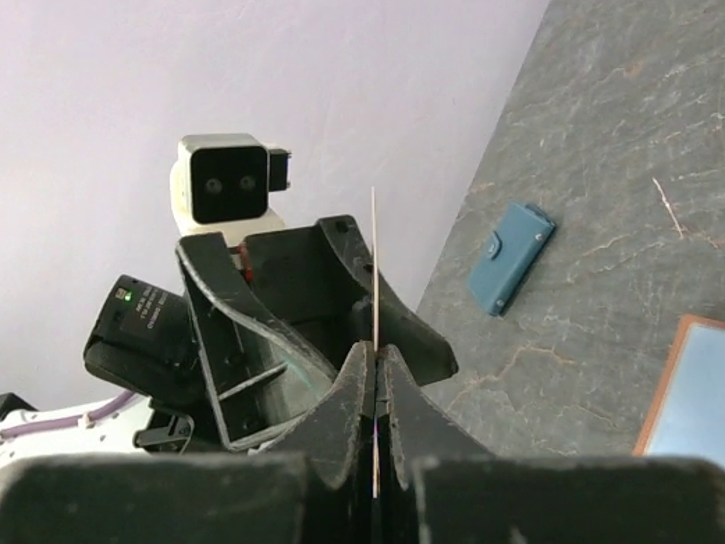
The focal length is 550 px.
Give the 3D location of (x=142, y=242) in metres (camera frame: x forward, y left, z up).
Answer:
(0.731, 0.290, 0.038)

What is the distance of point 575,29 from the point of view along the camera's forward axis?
61.3cm

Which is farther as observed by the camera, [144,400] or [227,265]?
[144,400]

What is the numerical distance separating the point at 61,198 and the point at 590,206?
0.626m

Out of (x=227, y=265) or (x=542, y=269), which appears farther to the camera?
(x=542, y=269)

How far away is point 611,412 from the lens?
0.350 meters

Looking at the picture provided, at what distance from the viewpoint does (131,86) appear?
0.702 meters

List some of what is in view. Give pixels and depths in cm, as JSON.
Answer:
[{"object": "card", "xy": [511, 258], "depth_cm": 52.0}]

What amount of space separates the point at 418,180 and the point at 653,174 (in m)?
0.420

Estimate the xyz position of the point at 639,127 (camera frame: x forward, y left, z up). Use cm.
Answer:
(43.7, -22.5, 11.8)

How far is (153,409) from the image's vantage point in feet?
1.166

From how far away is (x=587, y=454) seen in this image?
355 millimetres

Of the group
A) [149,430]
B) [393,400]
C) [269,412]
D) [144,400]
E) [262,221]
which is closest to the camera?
[393,400]

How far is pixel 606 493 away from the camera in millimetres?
32

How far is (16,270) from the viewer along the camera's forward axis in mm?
707

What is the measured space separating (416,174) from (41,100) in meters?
0.488

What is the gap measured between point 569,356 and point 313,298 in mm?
234

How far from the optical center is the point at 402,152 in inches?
30.85
